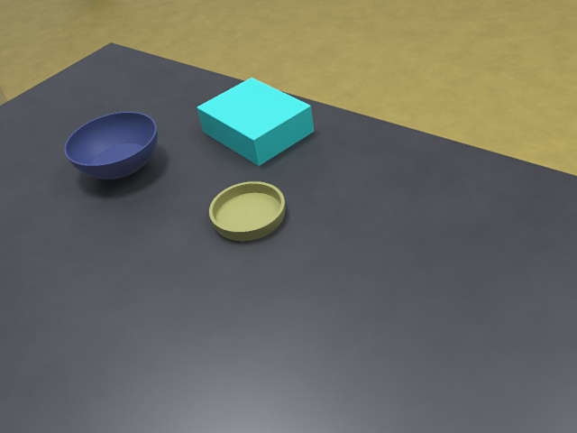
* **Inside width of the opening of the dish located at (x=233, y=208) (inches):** 2.5
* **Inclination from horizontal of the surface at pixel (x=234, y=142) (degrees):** 90
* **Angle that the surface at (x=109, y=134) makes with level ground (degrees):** 54
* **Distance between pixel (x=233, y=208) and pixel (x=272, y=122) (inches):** 4.1
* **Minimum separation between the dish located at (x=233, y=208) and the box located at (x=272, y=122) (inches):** 1.6
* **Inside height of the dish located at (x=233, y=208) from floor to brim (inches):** 0.4
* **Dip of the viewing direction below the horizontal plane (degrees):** 41
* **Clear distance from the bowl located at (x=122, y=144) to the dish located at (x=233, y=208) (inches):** 3.7
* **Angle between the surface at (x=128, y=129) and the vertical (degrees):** 33
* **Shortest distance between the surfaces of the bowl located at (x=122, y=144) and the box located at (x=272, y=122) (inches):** 1.9
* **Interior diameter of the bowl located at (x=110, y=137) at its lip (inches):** 3.6
